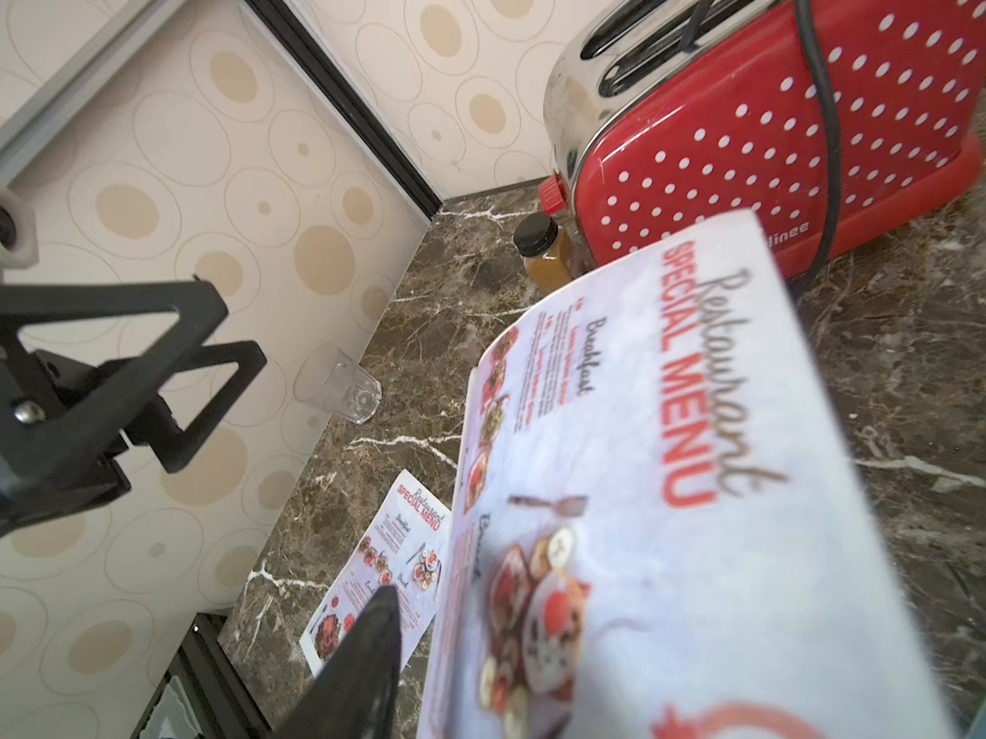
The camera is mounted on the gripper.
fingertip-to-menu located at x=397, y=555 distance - 0.386 m
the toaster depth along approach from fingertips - 0.229 m
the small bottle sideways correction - 0.052 m right
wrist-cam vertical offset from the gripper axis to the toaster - 0.094 m up
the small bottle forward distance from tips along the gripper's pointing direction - 0.341 m
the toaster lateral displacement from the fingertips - 0.123 m right
